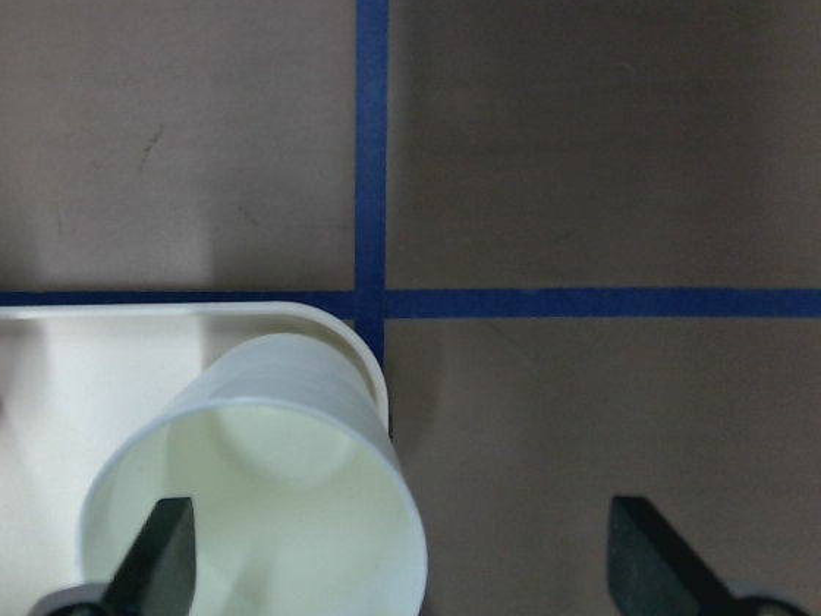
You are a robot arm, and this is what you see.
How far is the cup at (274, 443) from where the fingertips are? About 8.1 centimetres straight-line.
